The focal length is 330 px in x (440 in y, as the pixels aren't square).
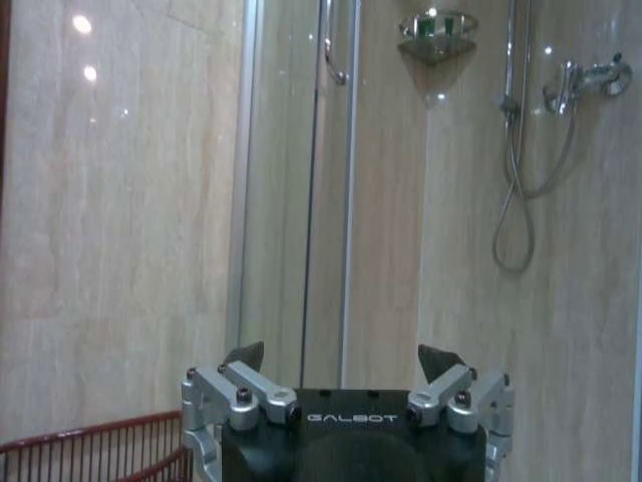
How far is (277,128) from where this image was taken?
1.04 m

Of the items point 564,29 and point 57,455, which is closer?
point 57,455

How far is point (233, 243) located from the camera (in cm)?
97.1

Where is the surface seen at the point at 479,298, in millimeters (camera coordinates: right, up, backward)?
(582, -154, -1226)

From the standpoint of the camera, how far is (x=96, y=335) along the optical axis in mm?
804

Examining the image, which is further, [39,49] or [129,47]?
[129,47]

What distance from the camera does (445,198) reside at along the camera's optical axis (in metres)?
1.37

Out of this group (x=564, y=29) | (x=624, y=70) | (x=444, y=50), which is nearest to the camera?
(x=624, y=70)

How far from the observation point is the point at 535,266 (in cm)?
108.5

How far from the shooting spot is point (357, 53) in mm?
638

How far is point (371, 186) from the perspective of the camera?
129.4 cm

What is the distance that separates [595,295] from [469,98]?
694mm

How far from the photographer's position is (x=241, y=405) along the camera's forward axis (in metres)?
0.13

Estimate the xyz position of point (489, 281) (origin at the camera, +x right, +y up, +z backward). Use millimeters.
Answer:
(604, -104, -1203)

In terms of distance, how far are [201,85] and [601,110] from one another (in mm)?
1178

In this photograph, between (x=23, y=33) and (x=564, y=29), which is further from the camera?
(x=564, y=29)

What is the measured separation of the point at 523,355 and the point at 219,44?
4.005 feet

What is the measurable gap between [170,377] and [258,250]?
35.8cm

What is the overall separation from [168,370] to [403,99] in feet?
3.80

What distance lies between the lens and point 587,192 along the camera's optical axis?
986 millimetres

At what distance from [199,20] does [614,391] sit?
4.600 feet

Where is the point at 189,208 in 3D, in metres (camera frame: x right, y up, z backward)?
(-0.382, 0.075, -0.915)

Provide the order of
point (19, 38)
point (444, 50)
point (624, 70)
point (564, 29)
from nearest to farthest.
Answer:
1. point (19, 38)
2. point (624, 70)
3. point (564, 29)
4. point (444, 50)
